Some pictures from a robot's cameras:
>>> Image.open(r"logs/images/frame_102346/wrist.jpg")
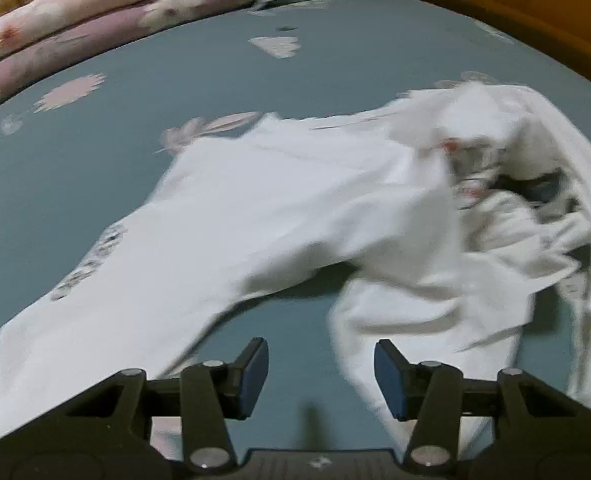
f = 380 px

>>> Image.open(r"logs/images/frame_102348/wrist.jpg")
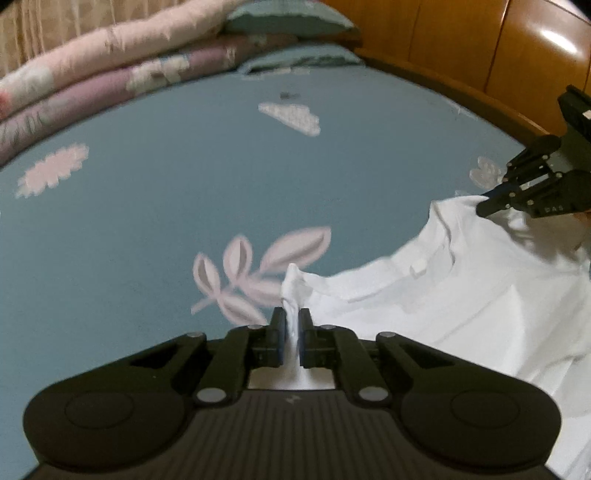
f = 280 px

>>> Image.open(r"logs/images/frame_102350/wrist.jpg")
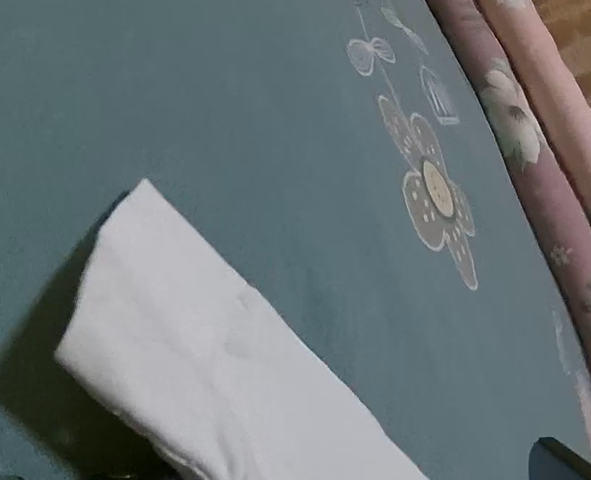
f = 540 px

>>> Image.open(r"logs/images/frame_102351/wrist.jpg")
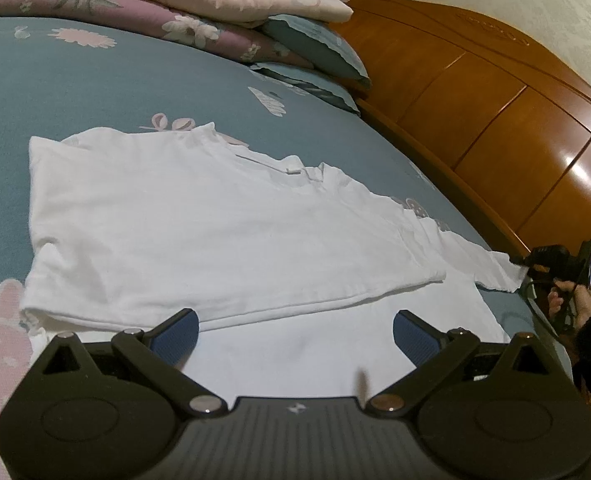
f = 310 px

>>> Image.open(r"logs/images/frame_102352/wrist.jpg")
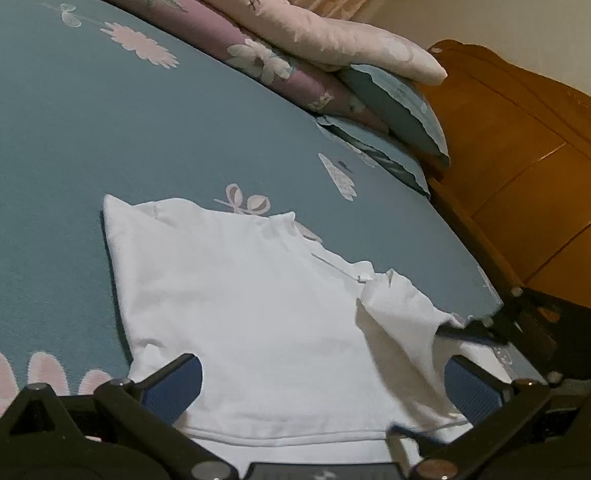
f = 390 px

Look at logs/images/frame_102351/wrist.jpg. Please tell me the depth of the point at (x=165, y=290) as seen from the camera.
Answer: 5.9 inches
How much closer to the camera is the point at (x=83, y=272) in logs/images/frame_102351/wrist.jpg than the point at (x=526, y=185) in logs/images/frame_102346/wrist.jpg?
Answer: 4.1 inches
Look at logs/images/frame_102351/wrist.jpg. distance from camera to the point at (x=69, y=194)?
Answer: 5.9 inches
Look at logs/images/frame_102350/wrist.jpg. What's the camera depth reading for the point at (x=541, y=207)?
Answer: 34.2 inches
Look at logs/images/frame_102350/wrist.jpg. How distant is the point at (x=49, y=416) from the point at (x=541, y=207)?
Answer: 35.6 inches
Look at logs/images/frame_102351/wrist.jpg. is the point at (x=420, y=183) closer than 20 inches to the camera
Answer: nope
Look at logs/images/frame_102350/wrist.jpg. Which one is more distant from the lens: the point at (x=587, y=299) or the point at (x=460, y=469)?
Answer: the point at (x=587, y=299)
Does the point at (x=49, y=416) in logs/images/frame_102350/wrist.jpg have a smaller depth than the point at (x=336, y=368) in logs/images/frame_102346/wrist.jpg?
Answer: yep
